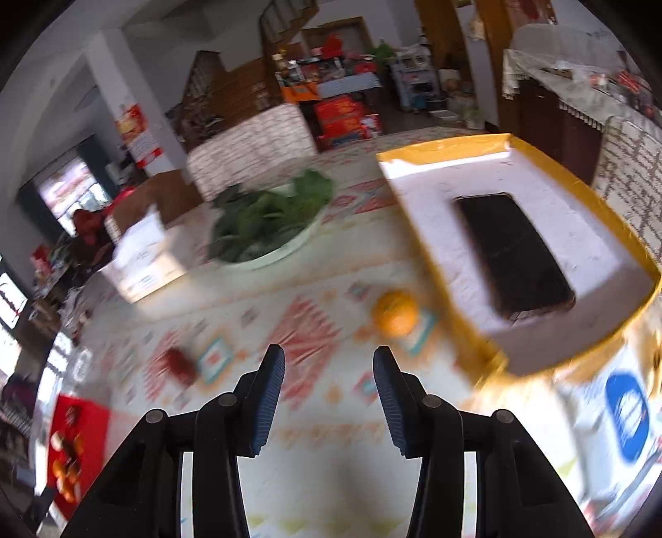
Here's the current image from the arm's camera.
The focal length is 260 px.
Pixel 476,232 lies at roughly 20.8 cm from the camera.
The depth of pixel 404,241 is 24.9 cm.
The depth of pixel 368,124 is 212.0 cm.
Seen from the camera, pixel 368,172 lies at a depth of 37.4 cm.
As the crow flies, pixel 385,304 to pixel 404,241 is 10.3 cm.
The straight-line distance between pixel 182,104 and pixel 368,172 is 356.9 cm.
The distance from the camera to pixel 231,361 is 22.1 cm.
